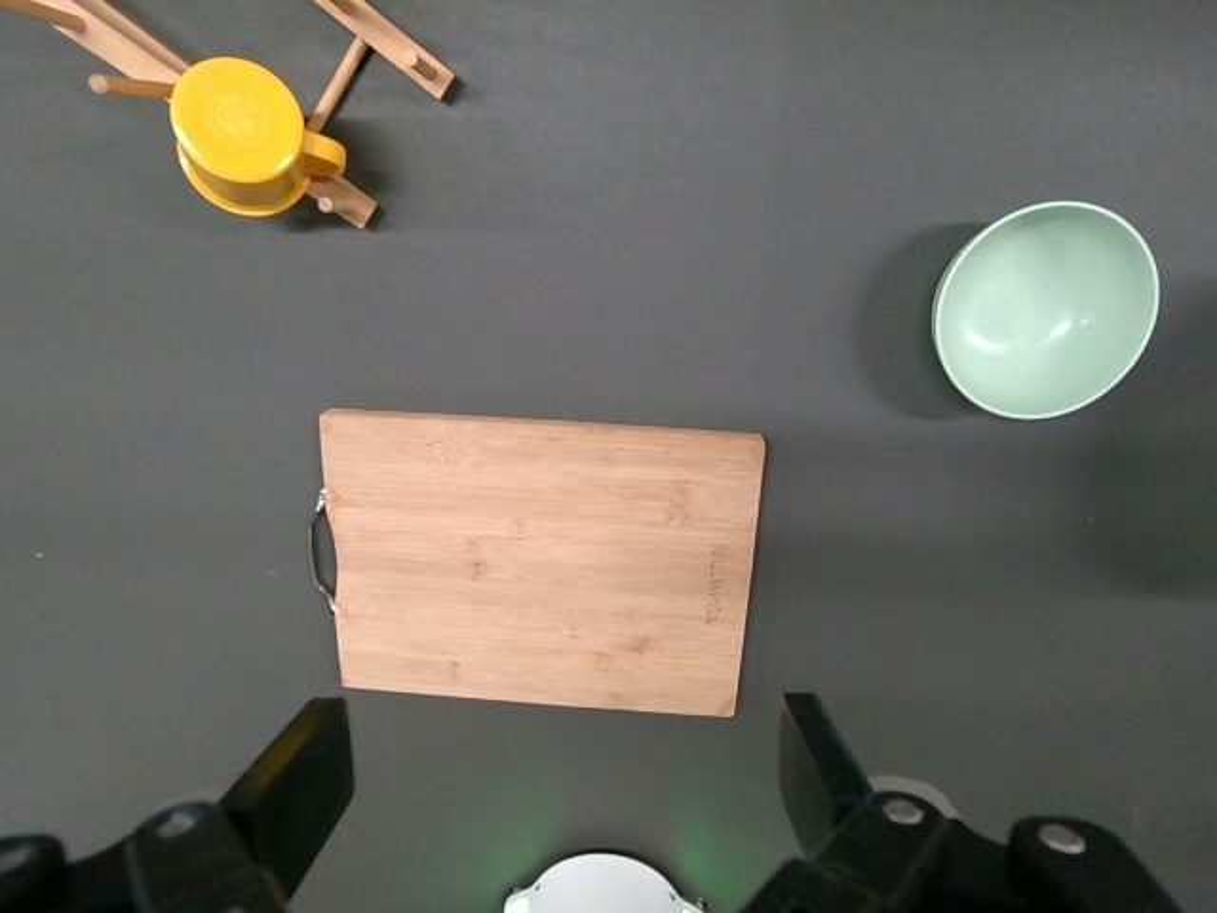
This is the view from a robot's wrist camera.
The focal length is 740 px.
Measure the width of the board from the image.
about 0.326 metres

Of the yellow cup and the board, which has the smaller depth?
the yellow cup

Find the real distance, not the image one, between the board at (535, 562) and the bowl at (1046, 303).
about 0.407 metres

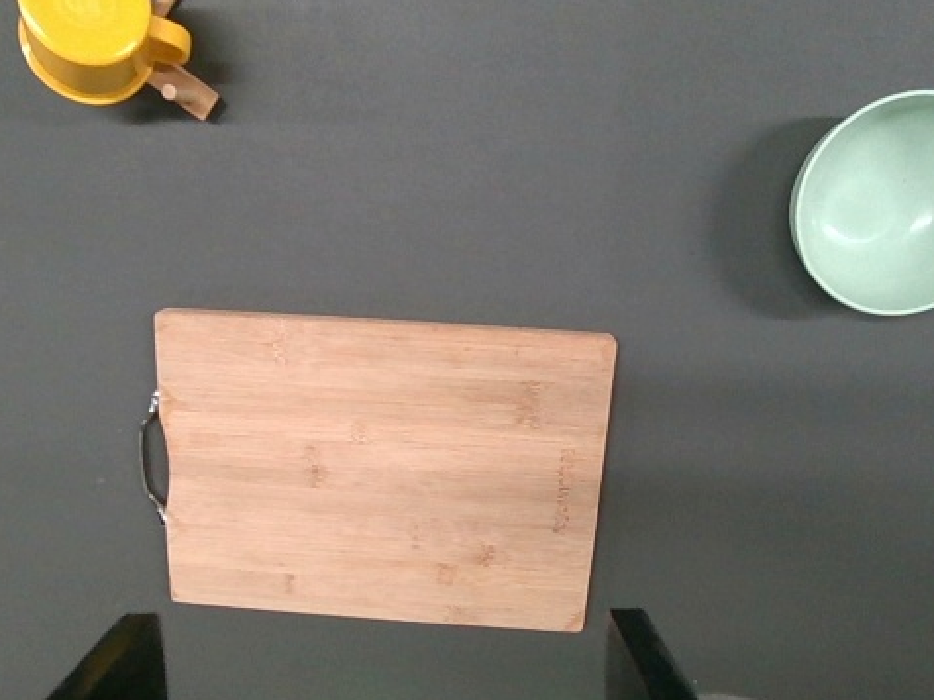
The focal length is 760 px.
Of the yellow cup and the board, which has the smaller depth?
the yellow cup

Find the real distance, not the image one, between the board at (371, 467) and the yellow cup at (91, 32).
about 0.331 metres

